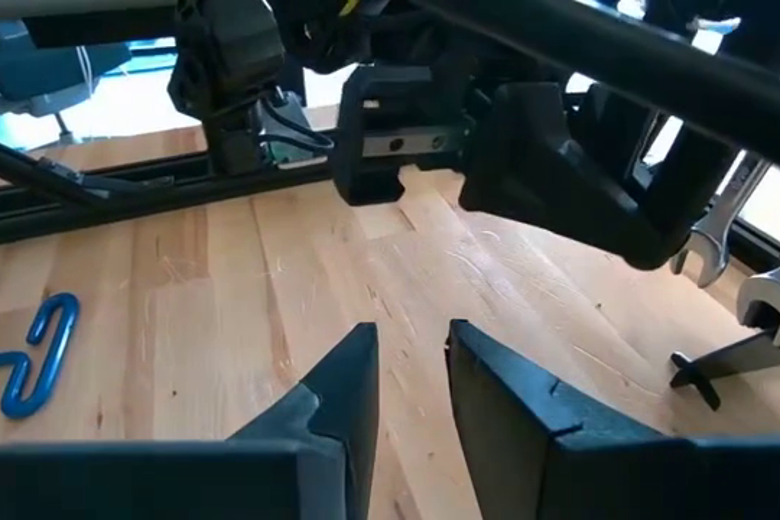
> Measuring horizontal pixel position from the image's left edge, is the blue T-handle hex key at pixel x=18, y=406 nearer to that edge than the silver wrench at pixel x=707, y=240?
yes
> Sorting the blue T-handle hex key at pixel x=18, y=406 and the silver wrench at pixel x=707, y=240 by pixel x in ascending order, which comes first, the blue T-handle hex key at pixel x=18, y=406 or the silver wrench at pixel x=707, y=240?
the blue T-handle hex key
